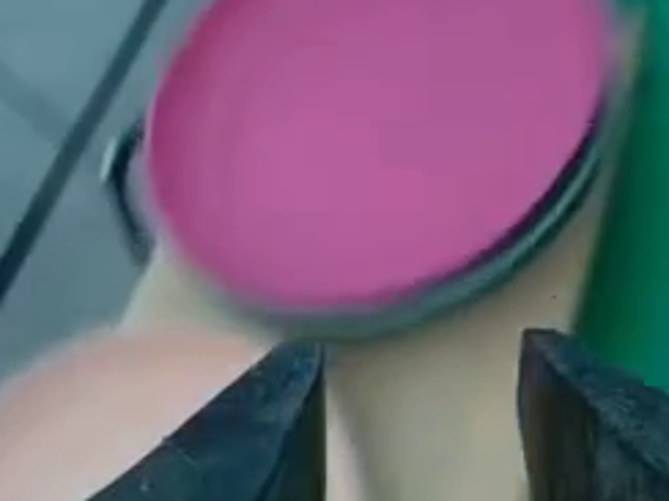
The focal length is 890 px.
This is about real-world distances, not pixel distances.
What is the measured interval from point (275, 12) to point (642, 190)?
0.178 meters

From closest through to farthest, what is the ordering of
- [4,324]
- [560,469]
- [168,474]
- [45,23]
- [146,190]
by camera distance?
[168,474] < [560,469] < [146,190] < [4,324] < [45,23]

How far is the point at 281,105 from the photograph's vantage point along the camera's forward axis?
0.387 meters

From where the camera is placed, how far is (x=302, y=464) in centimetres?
8.4

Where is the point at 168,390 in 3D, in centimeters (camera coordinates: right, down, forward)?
(-6.7, 5.7, 36.3)

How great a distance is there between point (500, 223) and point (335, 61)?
0.129 metres

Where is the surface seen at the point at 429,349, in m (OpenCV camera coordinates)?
(0.035, 0.036, 0.330)

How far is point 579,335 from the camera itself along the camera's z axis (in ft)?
1.193

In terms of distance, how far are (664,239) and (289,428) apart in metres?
0.322

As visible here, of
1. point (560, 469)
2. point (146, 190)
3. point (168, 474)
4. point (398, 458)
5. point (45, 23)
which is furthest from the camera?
point (45, 23)

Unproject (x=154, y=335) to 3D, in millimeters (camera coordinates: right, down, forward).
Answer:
(-73, 35, 365)

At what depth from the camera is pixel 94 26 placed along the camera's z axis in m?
2.072

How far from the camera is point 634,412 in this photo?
8.0cm

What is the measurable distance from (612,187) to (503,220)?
11.9 cm

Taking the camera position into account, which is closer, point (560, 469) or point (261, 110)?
point (560, 469)

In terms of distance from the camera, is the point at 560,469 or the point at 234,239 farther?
the point at 234,239

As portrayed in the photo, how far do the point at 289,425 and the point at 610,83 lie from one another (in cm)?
25.2

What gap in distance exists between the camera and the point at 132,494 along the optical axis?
0.068 metres

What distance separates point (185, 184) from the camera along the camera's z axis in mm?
369

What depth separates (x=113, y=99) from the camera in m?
1.916

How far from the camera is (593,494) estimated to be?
82 millimetres

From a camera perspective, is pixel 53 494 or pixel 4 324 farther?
pixel 4 324

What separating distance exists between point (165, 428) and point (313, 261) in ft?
0.307
